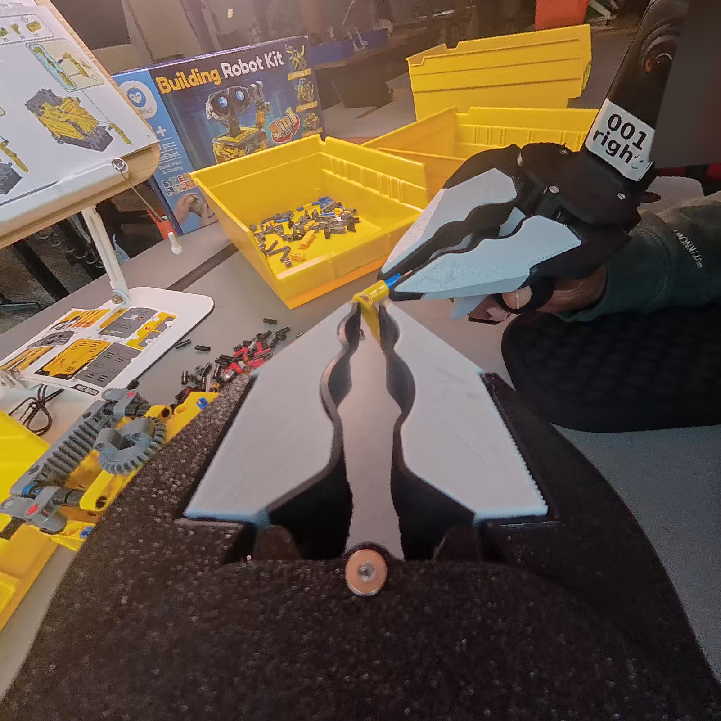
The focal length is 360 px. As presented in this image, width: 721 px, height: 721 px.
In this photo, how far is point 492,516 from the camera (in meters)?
0.064

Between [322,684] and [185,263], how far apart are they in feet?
1.956

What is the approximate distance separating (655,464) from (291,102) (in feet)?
2.332

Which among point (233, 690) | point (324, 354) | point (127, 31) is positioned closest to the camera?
point (233, 690)

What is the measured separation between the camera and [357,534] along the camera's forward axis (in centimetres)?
23.0

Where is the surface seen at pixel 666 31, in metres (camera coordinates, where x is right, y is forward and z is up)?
(0.129, 0.140, 0.139)

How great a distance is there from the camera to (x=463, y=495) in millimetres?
67

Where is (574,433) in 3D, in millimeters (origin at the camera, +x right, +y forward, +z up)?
(150, 248, -50)

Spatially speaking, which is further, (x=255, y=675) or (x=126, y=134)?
(x=126, y=134)

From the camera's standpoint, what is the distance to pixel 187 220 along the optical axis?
0.621m

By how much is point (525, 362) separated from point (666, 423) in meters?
0.095

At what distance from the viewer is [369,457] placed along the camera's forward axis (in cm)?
26.6

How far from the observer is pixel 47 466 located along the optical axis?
7.43 inches

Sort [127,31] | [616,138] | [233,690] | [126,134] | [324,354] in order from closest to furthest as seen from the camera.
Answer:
[233,690] → [324,354] → [616,138] → [126,134] → [127,31]

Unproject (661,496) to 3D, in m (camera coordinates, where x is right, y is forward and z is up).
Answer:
(0.179, 0.211, -0.080)

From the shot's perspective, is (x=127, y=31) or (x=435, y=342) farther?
(x=127, y=31)

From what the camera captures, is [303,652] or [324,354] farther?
[324,354]

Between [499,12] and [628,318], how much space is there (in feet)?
17.063

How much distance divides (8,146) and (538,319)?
454 mm

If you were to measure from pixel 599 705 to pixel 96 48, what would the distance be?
77.3cm

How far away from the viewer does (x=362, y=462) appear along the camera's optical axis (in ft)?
0.865

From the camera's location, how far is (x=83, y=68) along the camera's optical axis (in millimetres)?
336

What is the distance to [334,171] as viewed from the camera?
57.2 centimetres
